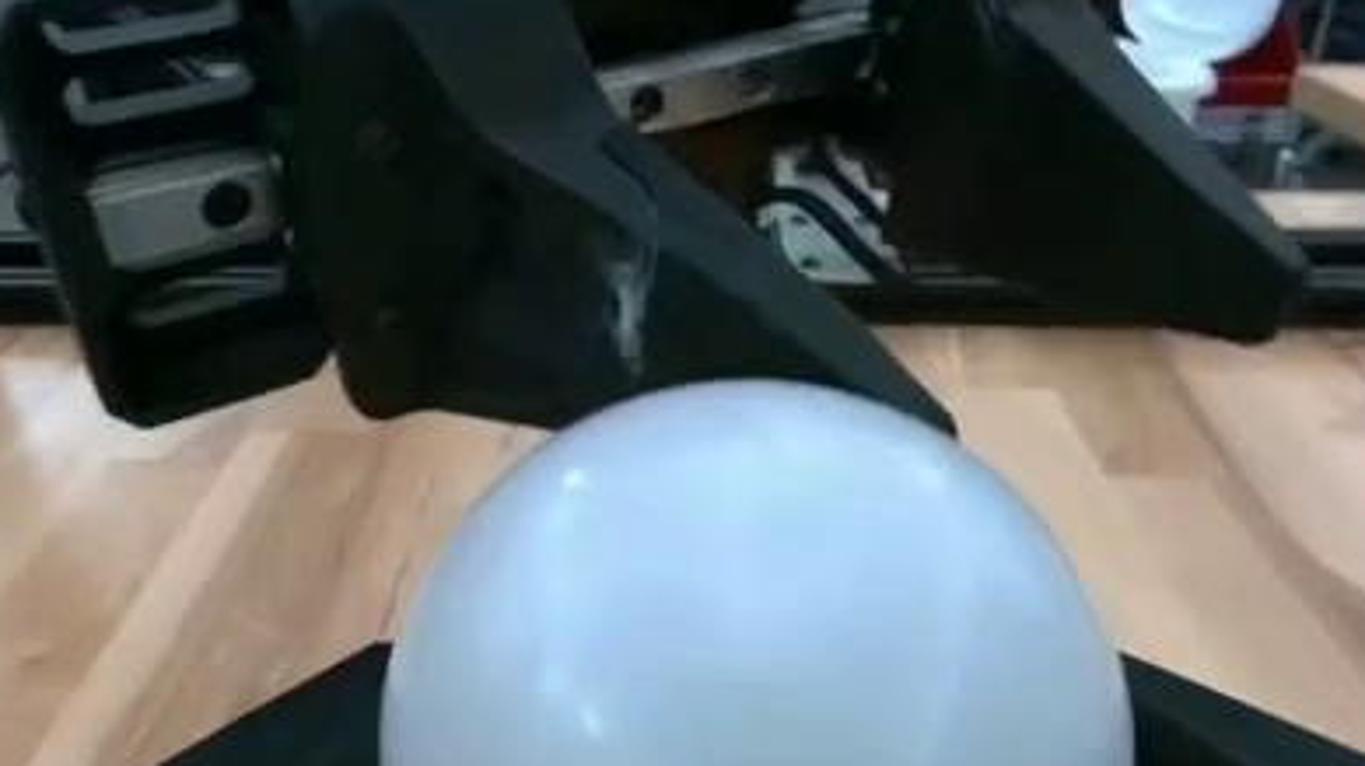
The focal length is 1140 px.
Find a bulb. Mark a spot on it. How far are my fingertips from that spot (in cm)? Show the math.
Where the fingertips would meet: pixel (741, 678), depth ≈ 10.9 cm
Bulb: pixel (757, 760), depth ≈ 7.7 cm
Ahead = object depth − fingertip depth = 7.7 − 10.9 = -3.2 cm
Right of the fingertips ≈ -0.2 cm
Down from the fingertips ≈ 0.0 cm
Distance = √(ahead² + right² + down²) = √((-3.2)² + (-0.2)² + 0.0²) = 3.2 cm
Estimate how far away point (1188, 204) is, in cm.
14.0
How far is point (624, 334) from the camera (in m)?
0.123
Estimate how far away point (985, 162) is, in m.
0.162
